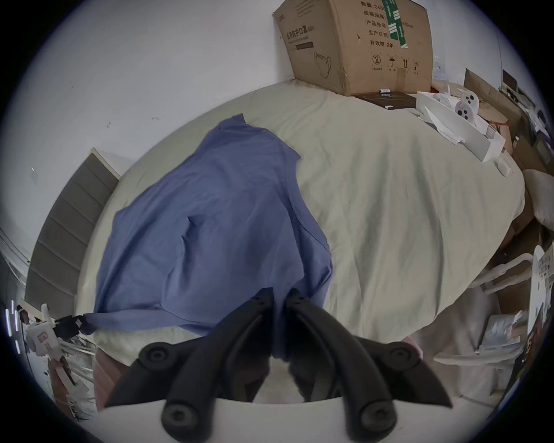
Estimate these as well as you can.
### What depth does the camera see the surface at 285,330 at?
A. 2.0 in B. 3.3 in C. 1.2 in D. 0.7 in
B

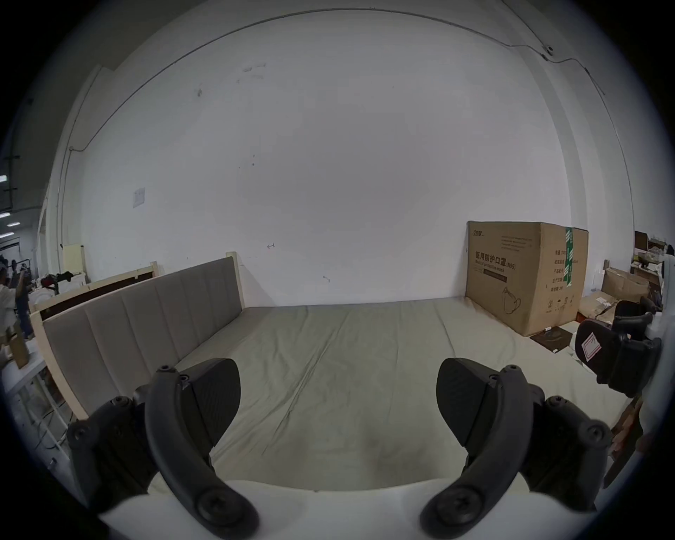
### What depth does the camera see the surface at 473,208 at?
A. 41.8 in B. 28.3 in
A

